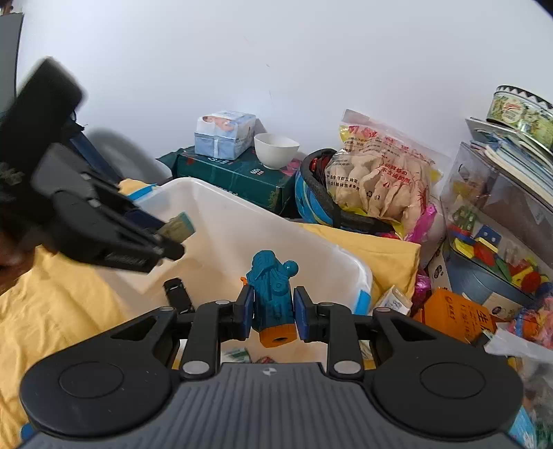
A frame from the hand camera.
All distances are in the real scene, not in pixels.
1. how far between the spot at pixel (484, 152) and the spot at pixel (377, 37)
I get 0.373 meters.
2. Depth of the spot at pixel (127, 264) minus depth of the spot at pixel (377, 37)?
That's about -0.289 meters.
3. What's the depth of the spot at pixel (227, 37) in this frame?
The depth is 0.536 meters.
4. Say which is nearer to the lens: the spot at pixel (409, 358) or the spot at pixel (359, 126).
Should be the spot at pixel (409, 358).
